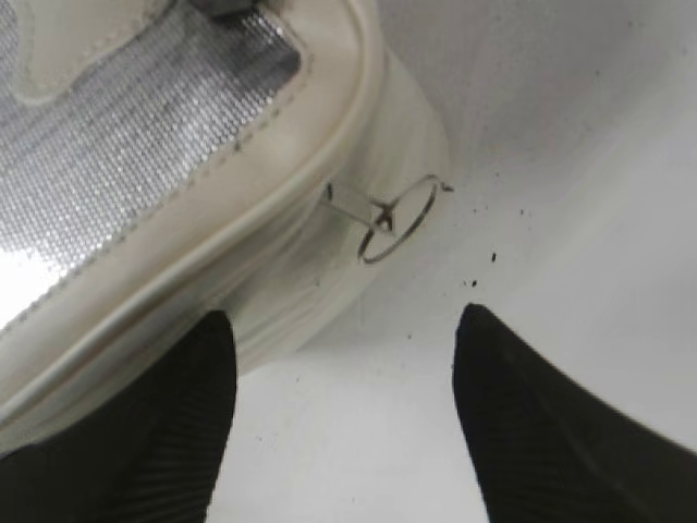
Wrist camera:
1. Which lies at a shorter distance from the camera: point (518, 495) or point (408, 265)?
point (518, 495)
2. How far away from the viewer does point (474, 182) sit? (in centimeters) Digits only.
19
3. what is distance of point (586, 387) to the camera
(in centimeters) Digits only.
18
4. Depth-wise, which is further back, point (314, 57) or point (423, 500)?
point (423, 500)
